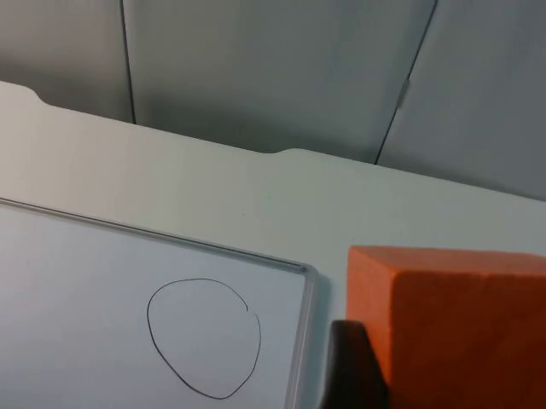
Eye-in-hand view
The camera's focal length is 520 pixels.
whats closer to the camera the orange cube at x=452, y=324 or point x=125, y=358 orange cube at x=452, y=324
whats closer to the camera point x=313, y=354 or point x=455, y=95 point x=313, y=354
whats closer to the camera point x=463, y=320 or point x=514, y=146 point x=463, y=320
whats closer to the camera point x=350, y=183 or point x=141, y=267 point x=141, y=267
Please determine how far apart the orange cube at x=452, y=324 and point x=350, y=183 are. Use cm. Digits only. 68.5
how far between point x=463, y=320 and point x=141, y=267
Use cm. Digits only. 55.3
